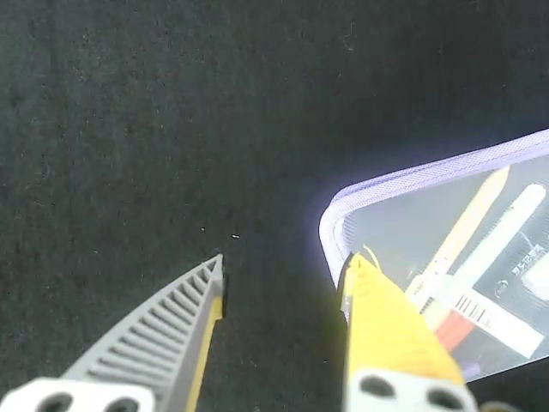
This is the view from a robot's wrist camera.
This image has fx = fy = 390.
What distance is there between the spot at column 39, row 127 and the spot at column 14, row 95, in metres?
0.026 m
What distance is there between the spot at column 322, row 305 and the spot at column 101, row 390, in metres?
0.185 m
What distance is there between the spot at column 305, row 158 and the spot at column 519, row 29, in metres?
0.153 m
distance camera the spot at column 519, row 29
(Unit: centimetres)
24.0 cm
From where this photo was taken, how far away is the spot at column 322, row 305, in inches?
9.5 in
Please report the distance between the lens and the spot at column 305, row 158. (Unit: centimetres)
24.2 cm
